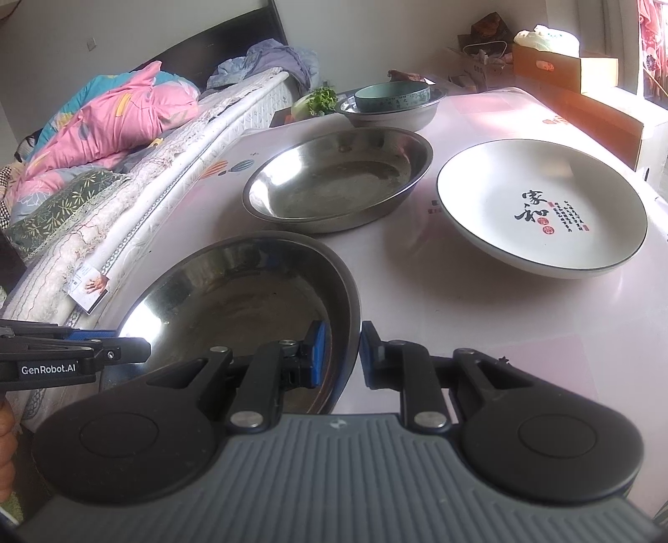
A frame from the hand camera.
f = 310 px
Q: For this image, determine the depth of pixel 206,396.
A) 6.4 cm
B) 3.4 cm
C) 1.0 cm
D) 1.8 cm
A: A)
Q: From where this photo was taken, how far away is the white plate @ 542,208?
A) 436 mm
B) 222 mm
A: B)
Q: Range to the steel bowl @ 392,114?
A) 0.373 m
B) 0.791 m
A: A)
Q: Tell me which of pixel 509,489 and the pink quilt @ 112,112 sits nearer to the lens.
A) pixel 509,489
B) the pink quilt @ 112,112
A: A)
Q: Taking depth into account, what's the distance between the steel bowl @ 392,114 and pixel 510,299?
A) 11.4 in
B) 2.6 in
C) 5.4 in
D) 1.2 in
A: A)
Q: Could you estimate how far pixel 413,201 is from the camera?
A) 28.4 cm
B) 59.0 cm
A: A)
